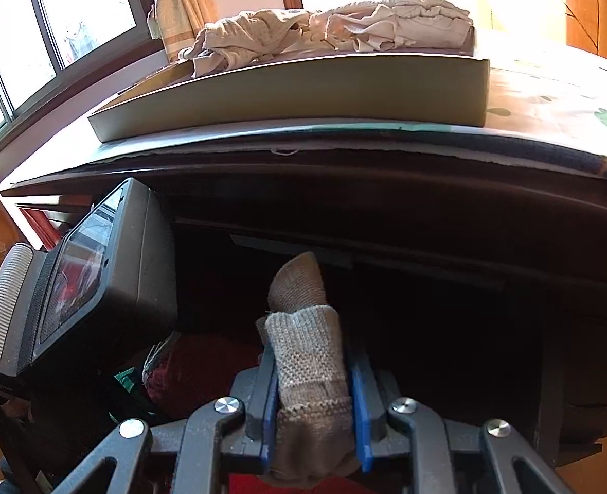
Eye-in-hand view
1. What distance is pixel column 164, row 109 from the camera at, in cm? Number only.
17.6
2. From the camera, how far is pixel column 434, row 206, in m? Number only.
0.110
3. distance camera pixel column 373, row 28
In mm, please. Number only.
237
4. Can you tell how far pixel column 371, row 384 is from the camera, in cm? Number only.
8.3
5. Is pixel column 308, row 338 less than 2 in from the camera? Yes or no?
No
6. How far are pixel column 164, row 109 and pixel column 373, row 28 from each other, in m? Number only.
0.200
